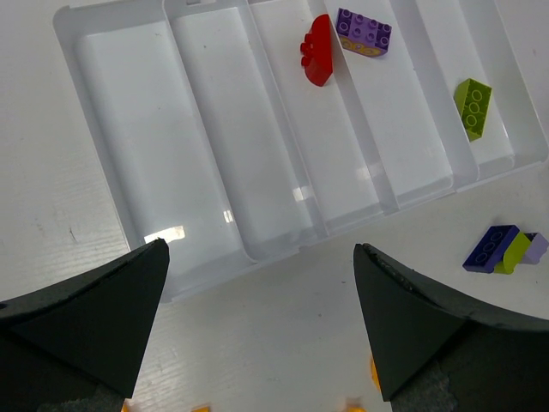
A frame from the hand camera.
Does the camera see pixel 381,105 from a shorter distance than pixel 87,349?
No.
Give the depth of pixel 134,327 relative to the camera. Round it.
About 0.11 m.
ok so pixel 307,80 and pixel 390,313, which one is further away from the camera in this shot
Pixel 307,80.
I'd like the distance from the camera to pixel 38,97. Round it.
About 0.31 m.
Depth reading at pixel 237,336? Round it.
About 0.32 m.
How far apart are pixel 390,313 and pixel 38,97 in real space, point to point? Round it.
About 0.35 m.
How far from pixel 237,336 is pixel 87,349? Round it.
About 0.25 m.
